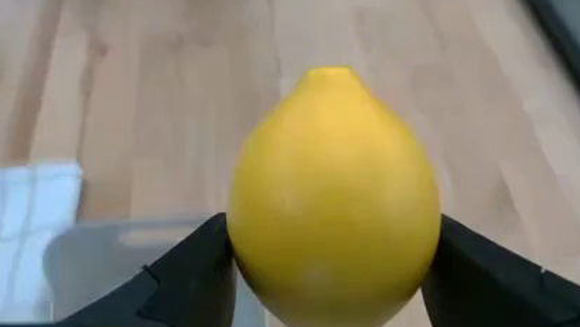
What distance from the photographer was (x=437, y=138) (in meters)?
0.420

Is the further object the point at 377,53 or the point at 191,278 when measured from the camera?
the point at 377,53

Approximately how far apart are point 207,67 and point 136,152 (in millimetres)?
115

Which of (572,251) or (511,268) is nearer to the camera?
(511,268)

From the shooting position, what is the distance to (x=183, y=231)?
0.977ft

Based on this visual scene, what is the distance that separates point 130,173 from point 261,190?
13.17 inches

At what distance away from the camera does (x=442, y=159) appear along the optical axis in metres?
0.408

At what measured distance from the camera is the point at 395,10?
0.508 metres

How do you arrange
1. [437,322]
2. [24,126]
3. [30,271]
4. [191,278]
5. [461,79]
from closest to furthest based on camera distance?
[191,278]
[437,322]
[30,271]
[24,126]
[461,79]

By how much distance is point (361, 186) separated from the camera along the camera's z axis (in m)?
0.078

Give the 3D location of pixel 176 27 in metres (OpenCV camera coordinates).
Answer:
(-0.123, -0.146, 0.485)

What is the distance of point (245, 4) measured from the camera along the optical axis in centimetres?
50.7

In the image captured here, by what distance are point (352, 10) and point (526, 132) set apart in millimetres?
221

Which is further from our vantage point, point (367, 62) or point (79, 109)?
point (367, 62)

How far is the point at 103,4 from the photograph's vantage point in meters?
0.500

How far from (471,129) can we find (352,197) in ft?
1.259

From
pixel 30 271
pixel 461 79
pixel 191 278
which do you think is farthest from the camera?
pixel 461 79

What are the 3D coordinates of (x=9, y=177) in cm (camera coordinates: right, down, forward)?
(-22.9, 1.1, 36.7)

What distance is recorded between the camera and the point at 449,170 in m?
0.401

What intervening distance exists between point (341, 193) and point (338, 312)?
22 millimetres

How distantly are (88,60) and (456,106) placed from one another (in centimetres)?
36.8

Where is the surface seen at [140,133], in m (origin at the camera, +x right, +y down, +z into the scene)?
(-0.136, -0.027, 0.412)

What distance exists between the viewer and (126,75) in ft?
1.468
